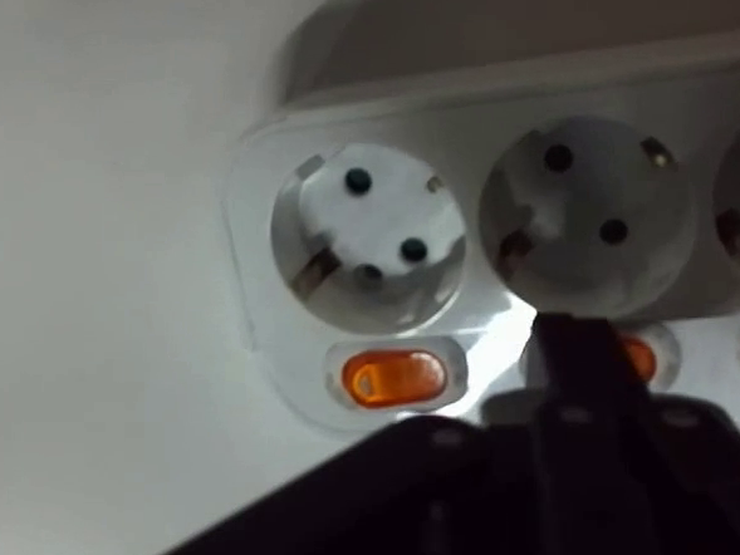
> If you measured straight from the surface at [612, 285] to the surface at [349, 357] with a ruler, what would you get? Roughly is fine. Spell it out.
six centimetres
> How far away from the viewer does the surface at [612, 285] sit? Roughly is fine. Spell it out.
eighteen centimetres
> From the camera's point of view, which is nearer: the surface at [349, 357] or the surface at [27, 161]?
the surface at [349, 357]
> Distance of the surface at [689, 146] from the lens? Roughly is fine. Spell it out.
sixteen centimetres
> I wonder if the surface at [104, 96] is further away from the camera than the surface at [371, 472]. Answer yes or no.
yes
